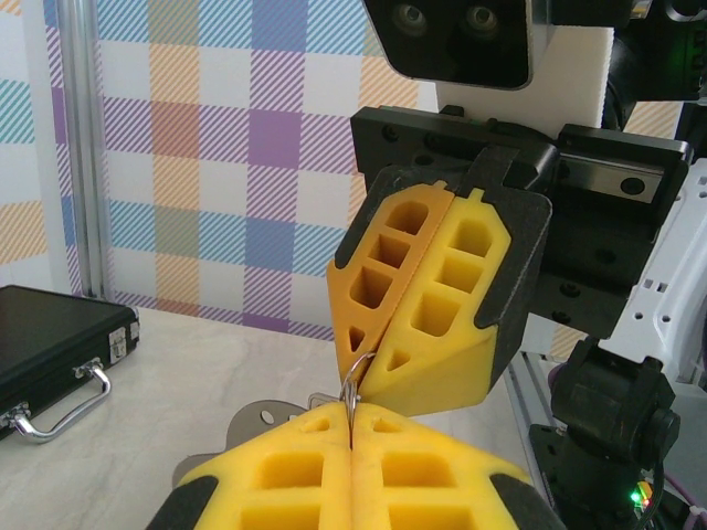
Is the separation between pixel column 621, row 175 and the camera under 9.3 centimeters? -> nope
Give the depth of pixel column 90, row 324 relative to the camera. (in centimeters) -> 51.1 centimeters
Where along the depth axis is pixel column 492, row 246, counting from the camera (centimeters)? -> 11.2 centimeters
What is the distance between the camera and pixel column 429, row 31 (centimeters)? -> 10.6 centimeters
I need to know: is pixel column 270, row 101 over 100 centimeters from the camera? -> nope
